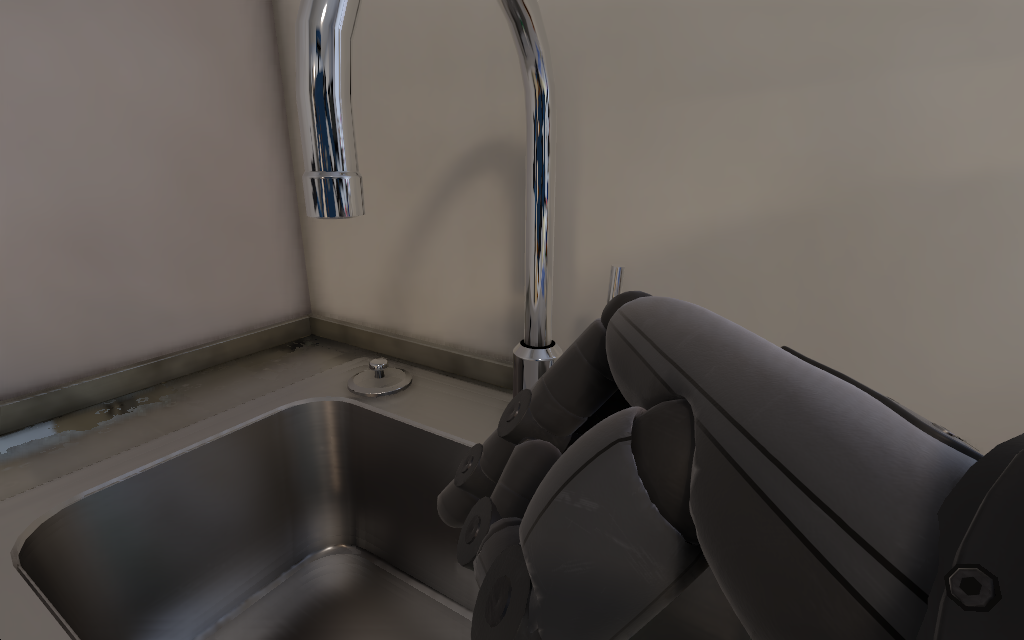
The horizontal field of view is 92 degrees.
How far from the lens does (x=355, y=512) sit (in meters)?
0.527

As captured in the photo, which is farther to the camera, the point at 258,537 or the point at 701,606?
the point at 258,537

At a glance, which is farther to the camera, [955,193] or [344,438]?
[344,438]

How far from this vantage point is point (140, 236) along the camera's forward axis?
511 mm

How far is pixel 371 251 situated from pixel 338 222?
0.063 m

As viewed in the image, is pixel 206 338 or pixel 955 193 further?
pixel 206 338

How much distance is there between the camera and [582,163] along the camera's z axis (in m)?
0.431

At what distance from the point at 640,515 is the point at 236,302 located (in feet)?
2.094

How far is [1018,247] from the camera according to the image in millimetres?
298

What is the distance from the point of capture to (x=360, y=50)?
0.531 m

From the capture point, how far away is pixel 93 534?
0.364 metres

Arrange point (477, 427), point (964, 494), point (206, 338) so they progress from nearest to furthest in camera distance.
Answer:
point (964, 494)
point (477, 427)
point (206, 338)

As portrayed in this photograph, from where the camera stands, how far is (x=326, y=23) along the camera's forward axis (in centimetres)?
19.8

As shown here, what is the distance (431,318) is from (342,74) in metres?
0.385

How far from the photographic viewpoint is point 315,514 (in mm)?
523

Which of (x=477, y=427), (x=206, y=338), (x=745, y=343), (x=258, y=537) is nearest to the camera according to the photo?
(x=745, y=343)

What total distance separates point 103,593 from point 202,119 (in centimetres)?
45.7

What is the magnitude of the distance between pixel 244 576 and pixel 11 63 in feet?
1.597

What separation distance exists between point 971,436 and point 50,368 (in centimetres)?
75.5

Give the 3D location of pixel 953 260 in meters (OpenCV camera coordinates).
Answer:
(0.280, -0.038, 0.315)

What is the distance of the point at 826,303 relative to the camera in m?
0.359

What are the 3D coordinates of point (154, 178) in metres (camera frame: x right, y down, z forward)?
(-0.369, -0.146, 0.513)

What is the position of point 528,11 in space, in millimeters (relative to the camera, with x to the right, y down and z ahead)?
(10, -195, 313)
